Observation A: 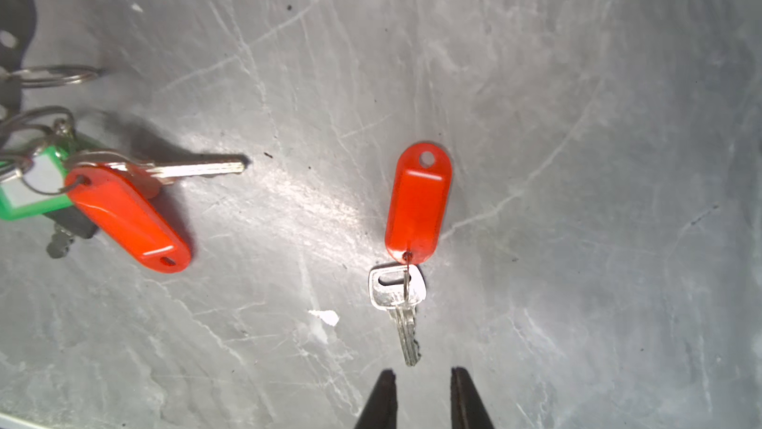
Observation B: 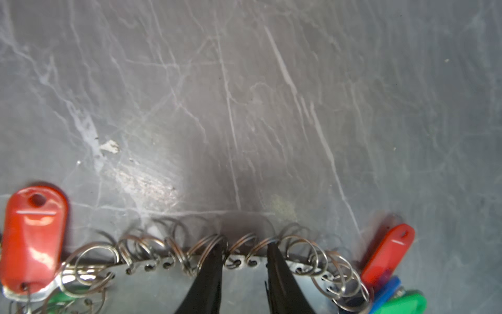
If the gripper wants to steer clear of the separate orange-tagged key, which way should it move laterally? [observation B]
left
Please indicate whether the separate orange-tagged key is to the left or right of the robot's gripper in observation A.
left
